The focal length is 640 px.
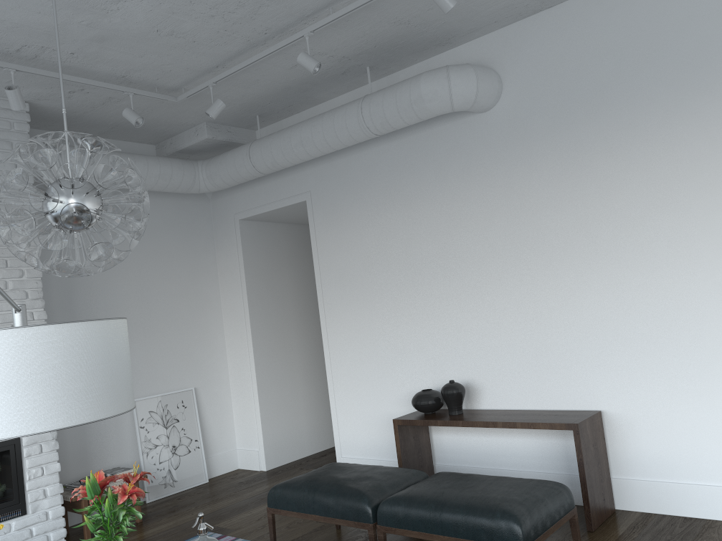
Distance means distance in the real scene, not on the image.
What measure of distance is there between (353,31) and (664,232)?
2.30m

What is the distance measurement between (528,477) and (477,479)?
120 centimetres

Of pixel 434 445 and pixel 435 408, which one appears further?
pixel 434 445

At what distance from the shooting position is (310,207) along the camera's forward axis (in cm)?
560

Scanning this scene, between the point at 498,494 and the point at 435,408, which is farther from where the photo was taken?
the point at 435,408

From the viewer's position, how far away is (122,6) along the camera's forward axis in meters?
3.48

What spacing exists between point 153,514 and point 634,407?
12.2ft

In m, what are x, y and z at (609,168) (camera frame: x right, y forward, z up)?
(1.53, 3.93, 0.63)

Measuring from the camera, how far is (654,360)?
12.5ft

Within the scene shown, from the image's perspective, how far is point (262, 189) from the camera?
236 inches

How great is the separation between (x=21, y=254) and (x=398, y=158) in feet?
10.5

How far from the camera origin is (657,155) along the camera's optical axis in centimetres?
375

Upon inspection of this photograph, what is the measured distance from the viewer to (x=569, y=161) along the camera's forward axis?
409 centimetres

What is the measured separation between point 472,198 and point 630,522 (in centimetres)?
230

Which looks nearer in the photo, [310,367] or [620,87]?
[620,87]

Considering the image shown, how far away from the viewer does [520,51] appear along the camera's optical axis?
14.0 ft

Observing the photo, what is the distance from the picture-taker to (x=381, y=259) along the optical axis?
201 inches

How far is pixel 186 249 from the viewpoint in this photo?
20.4 ft

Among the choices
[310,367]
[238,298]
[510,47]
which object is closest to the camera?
[510,47]

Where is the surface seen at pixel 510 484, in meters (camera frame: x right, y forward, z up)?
(0.74, 3.15, -1.06)

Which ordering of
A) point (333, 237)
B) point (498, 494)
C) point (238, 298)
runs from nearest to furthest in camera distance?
point (498, 494) → point (333, 237) → point (238, 298)

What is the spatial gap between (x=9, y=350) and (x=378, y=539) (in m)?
2.53

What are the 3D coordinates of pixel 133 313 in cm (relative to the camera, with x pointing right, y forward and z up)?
(-204, 570, -39)
